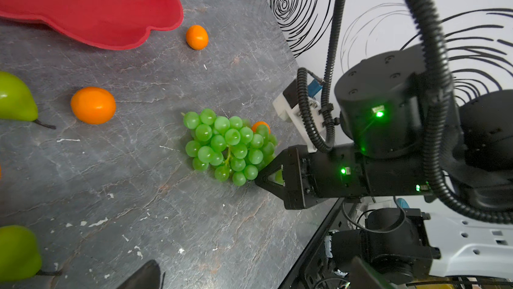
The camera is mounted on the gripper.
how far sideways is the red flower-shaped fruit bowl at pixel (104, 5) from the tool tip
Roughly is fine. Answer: 18 cm to the left
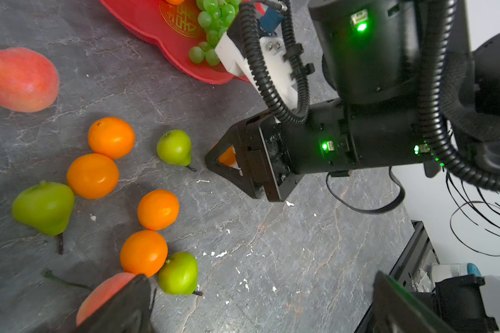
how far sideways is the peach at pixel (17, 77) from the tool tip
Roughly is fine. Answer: 16 cm to the left
